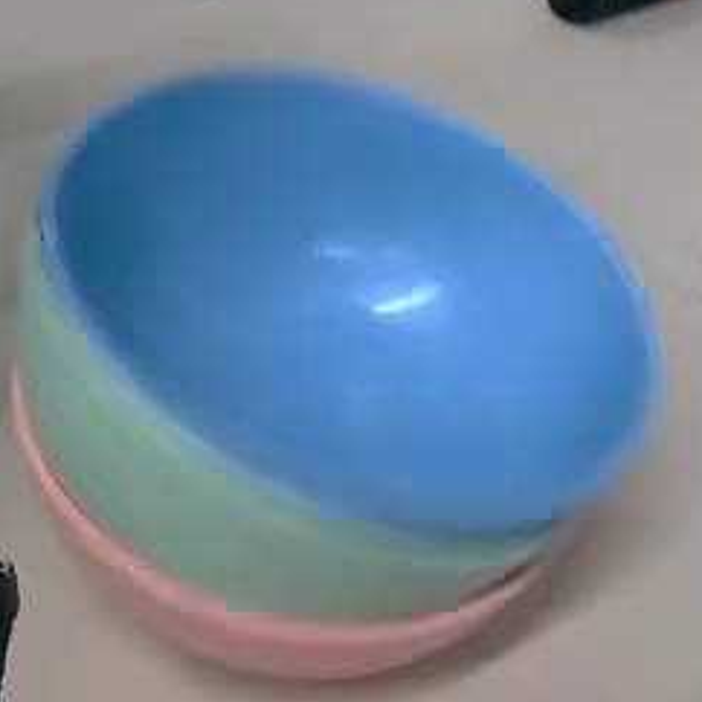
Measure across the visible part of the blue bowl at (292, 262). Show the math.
Actual size ~ 13.9 cm
Opposite edges: (75, 145), (634, 446)
Size in the image = sqrt((634 - 75)**2 + (446 - 145)**2) = 635 px
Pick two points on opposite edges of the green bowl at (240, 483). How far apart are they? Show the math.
Actual size ~ 10.6 cm
Opposite edges: (18, 359), (456, 603)
Size in the image = sqrt((456 - 18)**2 + (603 - 359)**2) = 501 px
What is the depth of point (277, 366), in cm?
30.1
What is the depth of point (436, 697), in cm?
26.7
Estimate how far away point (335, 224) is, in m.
0.31
